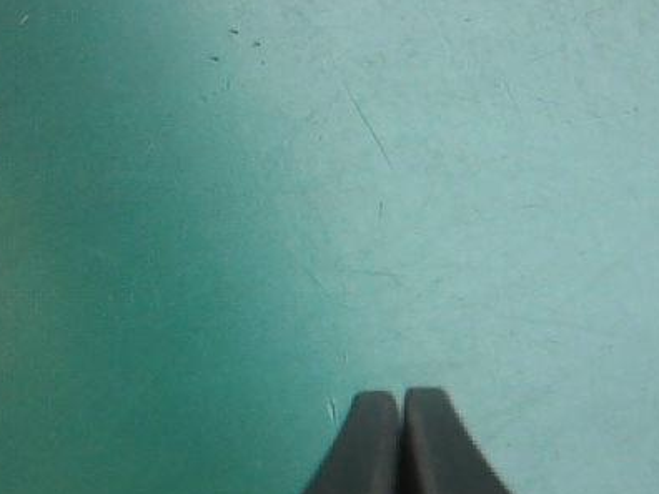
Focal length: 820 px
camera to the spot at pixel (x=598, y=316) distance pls Along the camera's viewing axis, the spot at pixel (x=598, y=316) is 26.5 cm out.
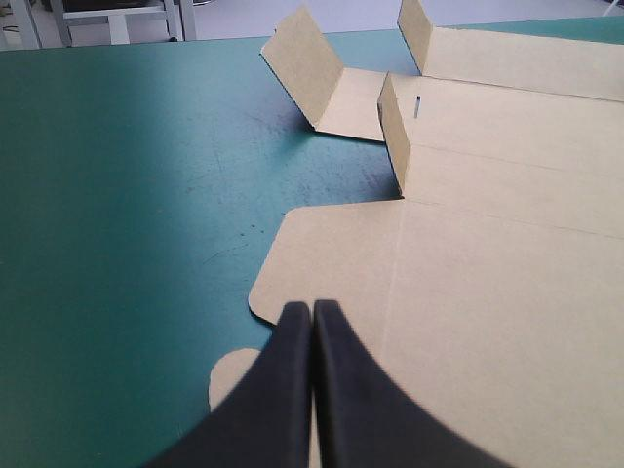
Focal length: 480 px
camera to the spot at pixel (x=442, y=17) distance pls Along the camera's viewing axis, the spot at pixel (x=442, y=17) is 203.6 cm out.
